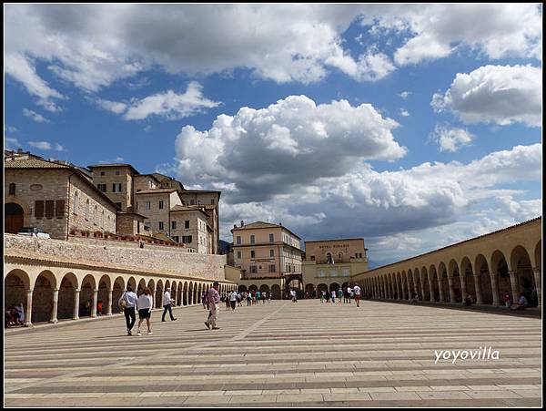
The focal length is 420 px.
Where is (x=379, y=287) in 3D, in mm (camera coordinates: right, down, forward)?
(14477, 11184, 57688)

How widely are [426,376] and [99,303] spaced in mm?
26801

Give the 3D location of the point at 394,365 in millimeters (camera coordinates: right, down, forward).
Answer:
(2101, 2769, 7305)

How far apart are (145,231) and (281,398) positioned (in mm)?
57802

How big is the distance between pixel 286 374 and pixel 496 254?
2097 cm

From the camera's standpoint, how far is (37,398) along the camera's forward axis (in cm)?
571

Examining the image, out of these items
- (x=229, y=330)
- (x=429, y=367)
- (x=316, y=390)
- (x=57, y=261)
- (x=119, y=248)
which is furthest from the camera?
(x=119, y=248)

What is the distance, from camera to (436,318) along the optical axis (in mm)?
17250

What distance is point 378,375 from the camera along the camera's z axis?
662cm

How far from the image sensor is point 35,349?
1148 centimetres

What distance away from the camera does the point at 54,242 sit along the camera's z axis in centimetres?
2850

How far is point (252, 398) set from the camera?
5.48m

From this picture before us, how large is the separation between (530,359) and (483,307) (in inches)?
715

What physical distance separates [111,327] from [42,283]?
35.0 ft

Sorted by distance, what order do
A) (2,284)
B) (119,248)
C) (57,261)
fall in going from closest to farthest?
(2,284)
(57,261)
(119,248)

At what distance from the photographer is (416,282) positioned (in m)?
40.5

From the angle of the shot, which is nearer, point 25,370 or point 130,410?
point 130,410

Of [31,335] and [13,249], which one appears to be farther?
[13,249]

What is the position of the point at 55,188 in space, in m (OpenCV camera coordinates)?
(-19.36, -1.54, 37.53)

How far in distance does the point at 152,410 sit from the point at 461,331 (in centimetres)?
991

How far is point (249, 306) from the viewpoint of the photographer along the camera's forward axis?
1548 inches

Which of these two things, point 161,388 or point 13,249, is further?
point 13,249

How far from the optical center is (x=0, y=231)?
187 inches
